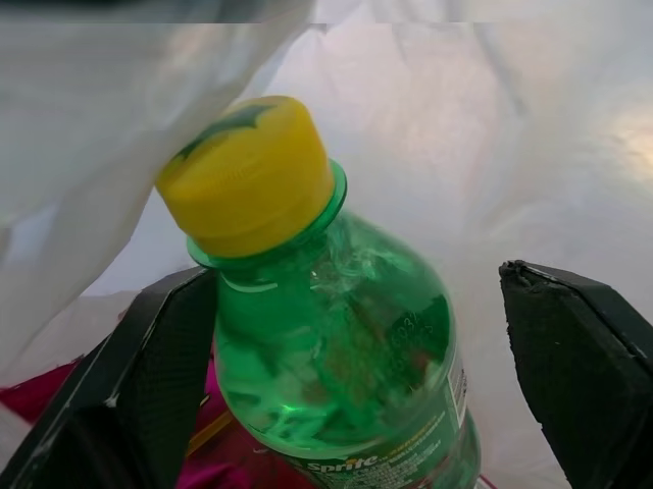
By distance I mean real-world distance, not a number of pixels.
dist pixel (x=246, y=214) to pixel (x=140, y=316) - 26 millimetres
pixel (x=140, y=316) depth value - 71 millimetres
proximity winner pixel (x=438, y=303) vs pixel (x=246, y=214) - Pixel (x=246, y=214)
